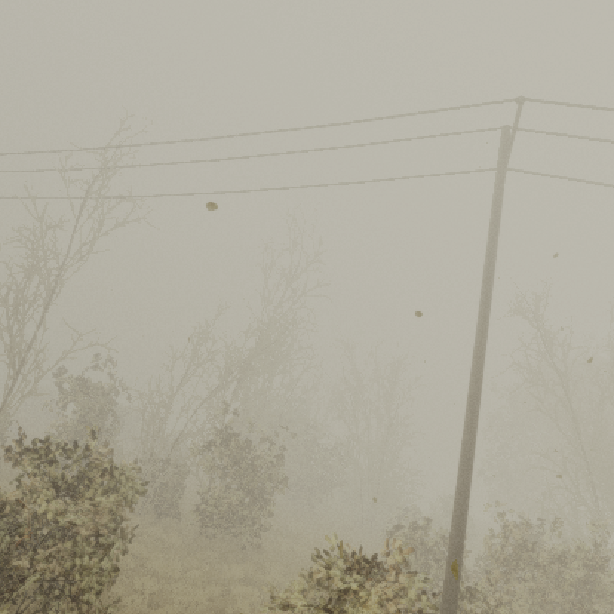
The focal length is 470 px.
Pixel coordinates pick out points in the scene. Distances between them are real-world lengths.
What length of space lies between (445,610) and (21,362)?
42.7 ft

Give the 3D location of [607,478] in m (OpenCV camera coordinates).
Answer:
(10.22, 5.86, 16.79)

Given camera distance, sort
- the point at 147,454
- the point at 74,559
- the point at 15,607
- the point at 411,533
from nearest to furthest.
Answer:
the point at 74,559 → the point at 15,607 → the point at 411,533 → the point at 147,454

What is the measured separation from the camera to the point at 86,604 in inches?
300

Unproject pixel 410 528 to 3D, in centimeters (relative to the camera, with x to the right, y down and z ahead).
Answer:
(298, 650, 1422)

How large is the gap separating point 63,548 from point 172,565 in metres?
5.30

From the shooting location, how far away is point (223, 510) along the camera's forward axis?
1475 cm

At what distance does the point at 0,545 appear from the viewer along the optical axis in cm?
841

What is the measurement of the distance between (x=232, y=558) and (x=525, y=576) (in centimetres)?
796

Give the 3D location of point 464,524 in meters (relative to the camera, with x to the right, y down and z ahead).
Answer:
(2.93, 4.07, 9.12)

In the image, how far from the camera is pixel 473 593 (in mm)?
9500

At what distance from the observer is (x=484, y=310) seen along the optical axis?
10.2m

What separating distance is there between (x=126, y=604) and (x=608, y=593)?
10.8m

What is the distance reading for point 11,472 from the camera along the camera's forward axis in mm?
18231

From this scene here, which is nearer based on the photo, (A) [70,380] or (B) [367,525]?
(A) [70,380]

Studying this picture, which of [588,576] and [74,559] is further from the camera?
[588,576]

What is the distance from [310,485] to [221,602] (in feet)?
49.6

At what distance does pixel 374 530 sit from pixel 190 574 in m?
15.2

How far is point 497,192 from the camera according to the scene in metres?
11.0

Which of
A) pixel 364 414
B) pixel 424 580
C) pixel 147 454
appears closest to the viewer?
pixel 424 580

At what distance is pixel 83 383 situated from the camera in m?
18.0

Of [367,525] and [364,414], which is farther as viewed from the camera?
[364,414]
